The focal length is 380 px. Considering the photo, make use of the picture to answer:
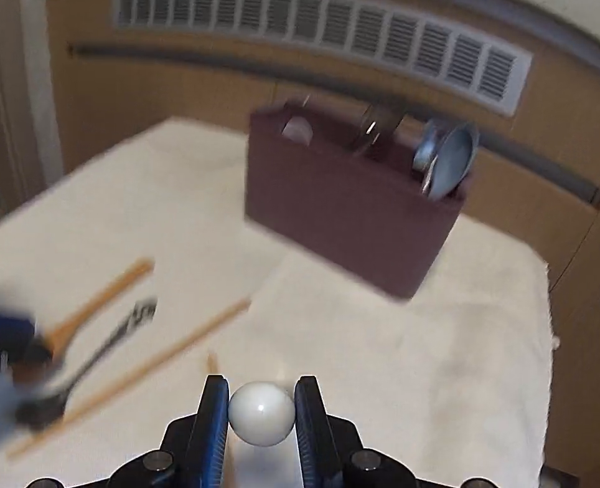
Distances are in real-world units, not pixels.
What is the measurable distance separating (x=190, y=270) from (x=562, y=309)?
49.1cm

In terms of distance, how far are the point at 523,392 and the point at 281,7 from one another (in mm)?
475

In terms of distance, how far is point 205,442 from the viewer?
0.248 feet

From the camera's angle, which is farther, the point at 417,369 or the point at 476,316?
the point at 476,316

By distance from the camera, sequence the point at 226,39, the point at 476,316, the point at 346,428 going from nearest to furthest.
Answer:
the point at 346,428 < the point at 476,316 < the point at 226,39

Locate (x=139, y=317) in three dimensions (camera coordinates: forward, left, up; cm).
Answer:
(26.1, 11.8, -5.3)

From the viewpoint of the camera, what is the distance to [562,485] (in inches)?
25.01

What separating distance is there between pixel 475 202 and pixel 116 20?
23.48 inches

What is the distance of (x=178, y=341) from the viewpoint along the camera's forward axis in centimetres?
25.1

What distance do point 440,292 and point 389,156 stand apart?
0.130 meters

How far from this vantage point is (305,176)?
302 mm

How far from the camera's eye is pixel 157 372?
0.752 ft

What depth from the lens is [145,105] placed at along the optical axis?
0.566 m

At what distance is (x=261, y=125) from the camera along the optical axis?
29.8cm

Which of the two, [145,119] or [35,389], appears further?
[145,119]

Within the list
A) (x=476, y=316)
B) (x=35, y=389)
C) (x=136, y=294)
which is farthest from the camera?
(x=476, y=316)

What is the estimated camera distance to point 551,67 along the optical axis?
0.318m

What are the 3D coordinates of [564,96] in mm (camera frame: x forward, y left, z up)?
(327, -293, 169)

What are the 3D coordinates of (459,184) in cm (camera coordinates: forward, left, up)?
(28.7, -12.8, 4.9)

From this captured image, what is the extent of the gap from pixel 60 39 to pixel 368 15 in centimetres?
57.1

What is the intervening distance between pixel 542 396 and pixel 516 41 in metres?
0.348

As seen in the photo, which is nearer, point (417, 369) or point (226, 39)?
point (417, 369)

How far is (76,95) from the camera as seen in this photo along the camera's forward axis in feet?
2.010
